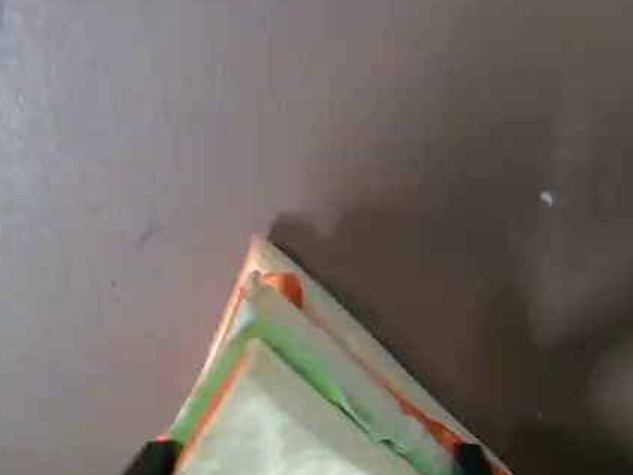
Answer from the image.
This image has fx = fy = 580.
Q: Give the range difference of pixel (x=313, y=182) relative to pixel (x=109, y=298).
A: -2.6 centimetres.
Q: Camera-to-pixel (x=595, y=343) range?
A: 15.8 centimetres.
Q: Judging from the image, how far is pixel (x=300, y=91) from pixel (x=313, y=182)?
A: 2.2 centimetres.
